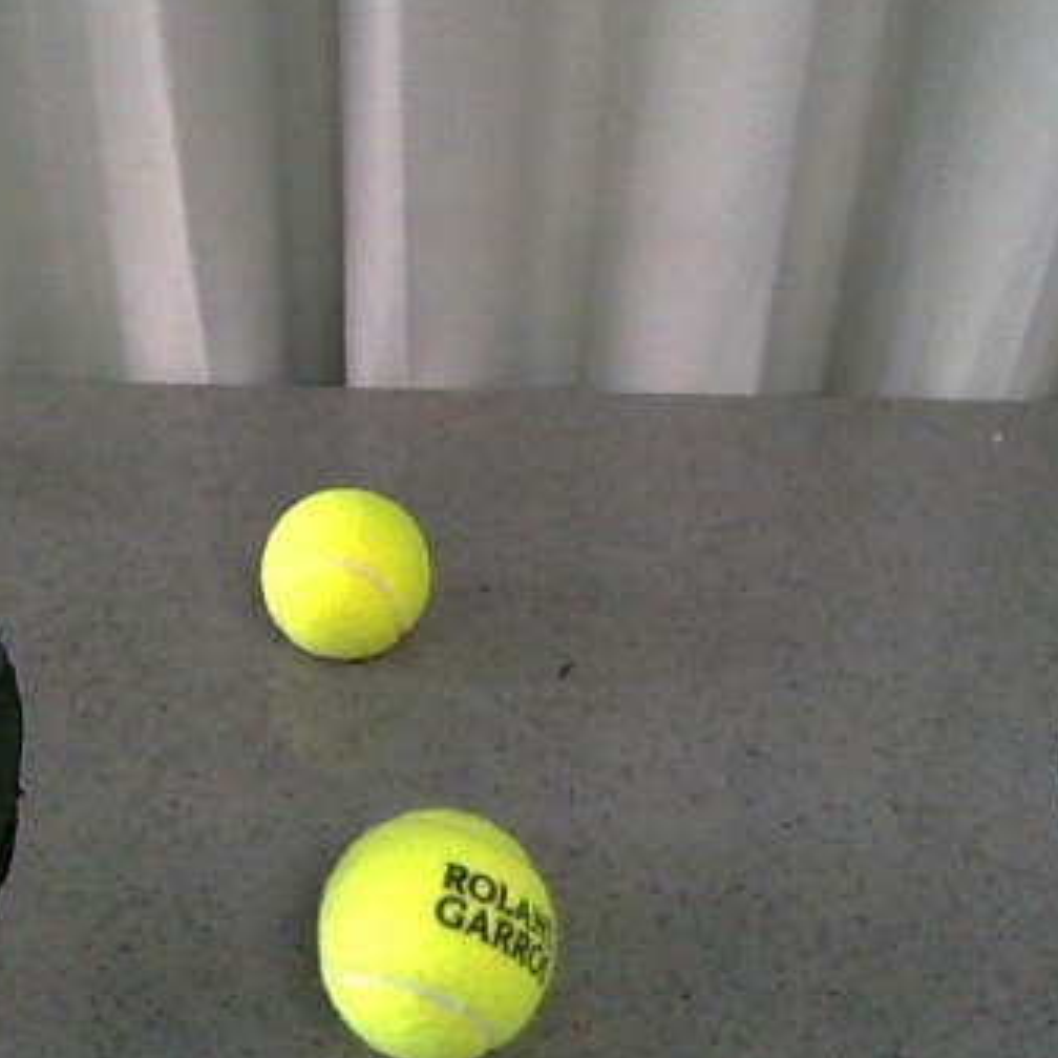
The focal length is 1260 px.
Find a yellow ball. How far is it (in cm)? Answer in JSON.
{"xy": [436, 908], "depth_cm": 33.2}
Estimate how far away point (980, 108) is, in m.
0.645
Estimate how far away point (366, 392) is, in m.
0.703
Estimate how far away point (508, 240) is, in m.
0.687
